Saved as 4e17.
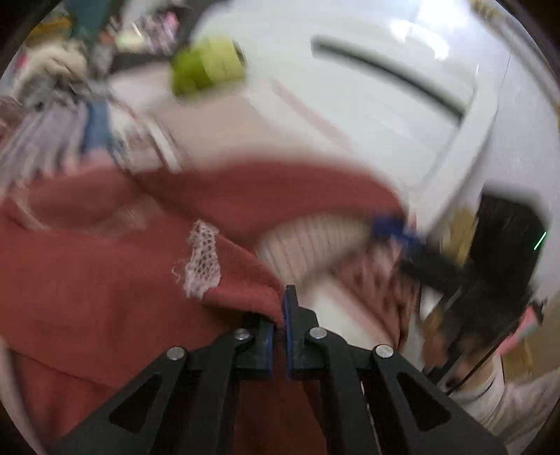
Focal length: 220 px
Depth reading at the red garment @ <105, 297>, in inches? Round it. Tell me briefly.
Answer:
The red garment @ <105, 297> is at a depth of 6 in.
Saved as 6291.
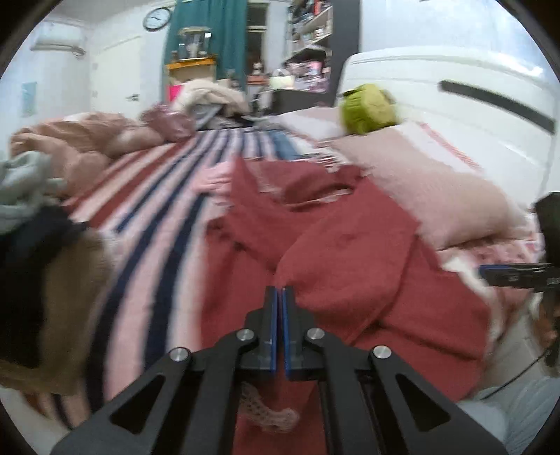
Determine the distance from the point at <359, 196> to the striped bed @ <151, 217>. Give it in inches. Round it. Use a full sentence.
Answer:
The distance separating the point at <359, 196> and the striped bed @ <151, 217> is roughly 15 in.
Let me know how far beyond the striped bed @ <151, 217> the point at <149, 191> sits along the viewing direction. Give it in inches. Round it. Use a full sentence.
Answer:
Compared with the striped bed @ <151, 217>, the point at <149, 191> is farther from the lens by 4 in.
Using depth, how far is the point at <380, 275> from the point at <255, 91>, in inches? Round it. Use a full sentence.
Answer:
The vector from the point at <380, 275> to the point at <255, 91> has a length of 123 in.
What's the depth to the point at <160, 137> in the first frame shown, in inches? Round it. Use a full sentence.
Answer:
From where the picture was taken, the point at <160, 137> in the first frame shown is about 17 in away.
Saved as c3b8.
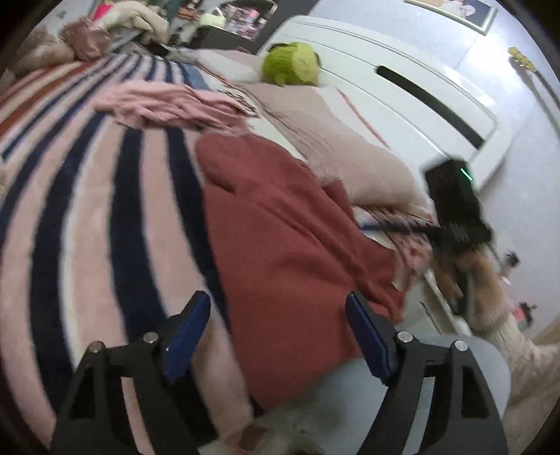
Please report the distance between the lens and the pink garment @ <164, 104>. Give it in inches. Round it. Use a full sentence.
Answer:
The pink garment @ <164, 104> lies at roughly 10 in from the camera.
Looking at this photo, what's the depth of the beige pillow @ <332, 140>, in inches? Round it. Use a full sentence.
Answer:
Along the camera's viewing axis, the beige pillow @ <332, 140> is 16 in out.
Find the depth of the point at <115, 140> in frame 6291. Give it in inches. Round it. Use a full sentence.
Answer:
The distance between the camera and the point at <115, 140> in frame 6291 comes out to 27 in.
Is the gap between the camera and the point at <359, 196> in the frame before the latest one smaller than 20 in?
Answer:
yes
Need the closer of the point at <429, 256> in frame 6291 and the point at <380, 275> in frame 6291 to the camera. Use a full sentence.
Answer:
Of the point at <429, 256> in frame 6291 and the point at <380, 275> in frame 6291, the camera is closer to the point at <380, 275> in frame 6291.
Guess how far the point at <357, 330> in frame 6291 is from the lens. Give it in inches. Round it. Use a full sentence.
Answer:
The z-distance from the camera to the point at <357, 330> in frame 6291 is 7 in.
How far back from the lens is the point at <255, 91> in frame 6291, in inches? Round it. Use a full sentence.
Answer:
From the lens, the point at <255, 91> in frame 6291 is about 99 in away.
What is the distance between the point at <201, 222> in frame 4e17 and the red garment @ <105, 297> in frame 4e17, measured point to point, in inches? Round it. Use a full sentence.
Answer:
The red garment @ <105, 297> in frame 4e17 lies at a distance from the point at <201, 222> in frame 4e17 of about 6 in.
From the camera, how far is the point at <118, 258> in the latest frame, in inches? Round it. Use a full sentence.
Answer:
Seen from the camera, the point at <118, 258> in the latest frame lies at a depth of 5 in.
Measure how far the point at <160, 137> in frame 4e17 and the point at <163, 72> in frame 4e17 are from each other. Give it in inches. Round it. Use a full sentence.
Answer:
The actual distance between the point at <160, 137> in frame 4e17 and the point at <163, 72> in frame 4e17 is close to 23 in.
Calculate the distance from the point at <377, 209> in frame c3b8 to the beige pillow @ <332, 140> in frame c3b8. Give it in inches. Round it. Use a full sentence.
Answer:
A string stretched from the point at <377, 209> in frame c3b8 to the beige pillow @ <332, 140> in frame c3b8 would measure 7 in.
